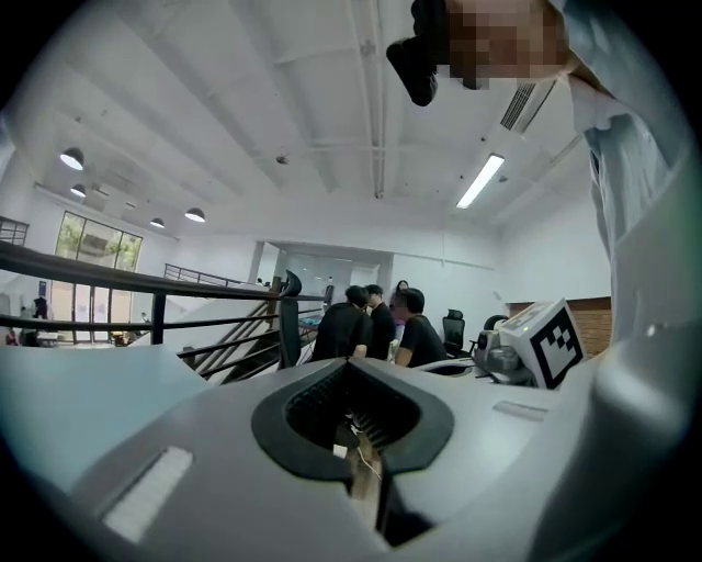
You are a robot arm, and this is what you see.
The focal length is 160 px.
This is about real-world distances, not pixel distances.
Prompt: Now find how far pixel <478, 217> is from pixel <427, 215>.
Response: Straight line: 116 cm.

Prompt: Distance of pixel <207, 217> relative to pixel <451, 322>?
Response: Just about 692 cm.

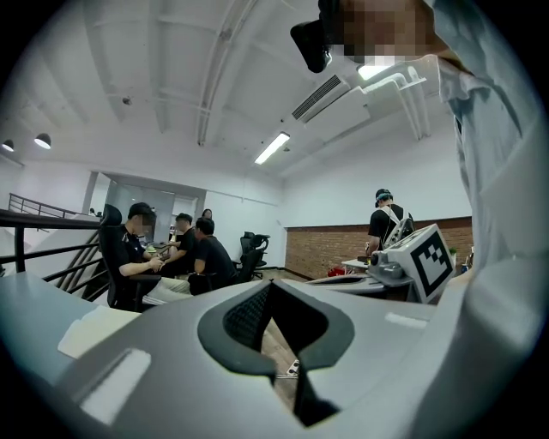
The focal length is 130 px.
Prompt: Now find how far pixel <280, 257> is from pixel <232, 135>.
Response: Straight line: 369 cm.

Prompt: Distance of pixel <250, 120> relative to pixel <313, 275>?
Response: Just about 389 cm.

